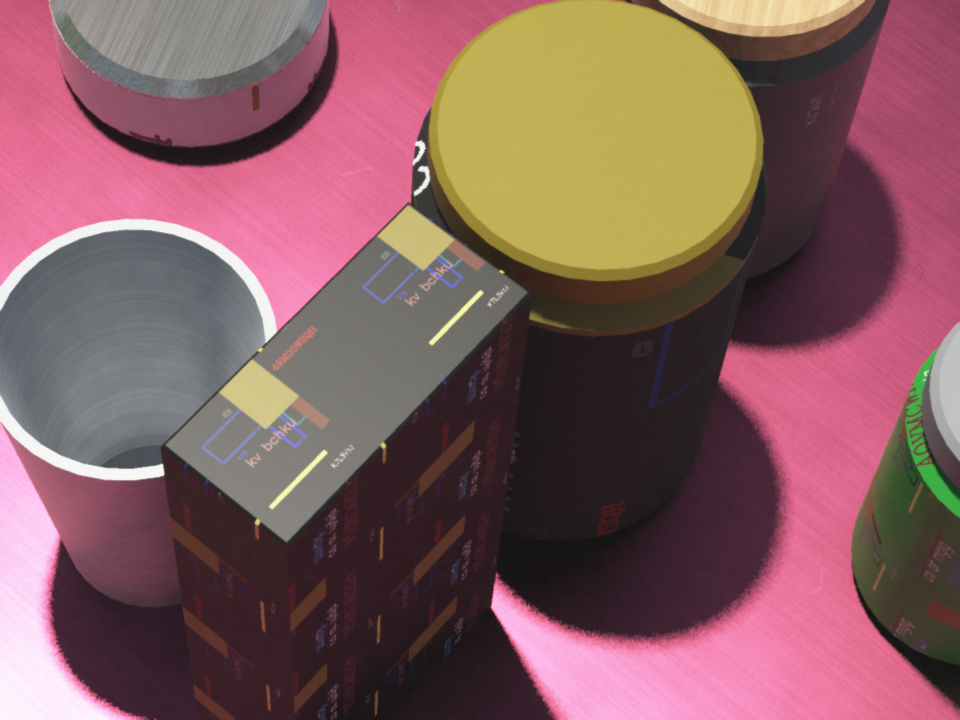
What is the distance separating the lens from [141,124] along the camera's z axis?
0.791m

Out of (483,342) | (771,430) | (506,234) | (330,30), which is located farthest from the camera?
(330,30)

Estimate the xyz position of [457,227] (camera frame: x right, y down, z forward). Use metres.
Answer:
(-0.005, -0.032, 0.629)

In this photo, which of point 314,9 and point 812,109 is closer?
point 812,109

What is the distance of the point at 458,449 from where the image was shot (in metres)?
0.607

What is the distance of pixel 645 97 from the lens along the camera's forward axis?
2.098 ft

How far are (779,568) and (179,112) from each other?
0.734 ft

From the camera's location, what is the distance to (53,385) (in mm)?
700

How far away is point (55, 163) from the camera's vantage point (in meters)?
0.799

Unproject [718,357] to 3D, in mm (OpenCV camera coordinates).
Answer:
(63, -1, 688)

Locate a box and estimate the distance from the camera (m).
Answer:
(351, 485), 0.556 m

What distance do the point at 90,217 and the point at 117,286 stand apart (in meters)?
0.110

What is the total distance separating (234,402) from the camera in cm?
56.1

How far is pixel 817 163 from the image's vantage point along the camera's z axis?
2.432 ft

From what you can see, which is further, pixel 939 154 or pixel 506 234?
pixel 939 154

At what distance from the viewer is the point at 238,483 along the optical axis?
55.2 centimetres

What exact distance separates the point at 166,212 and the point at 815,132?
20.2cm

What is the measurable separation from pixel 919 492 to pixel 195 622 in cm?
18.8
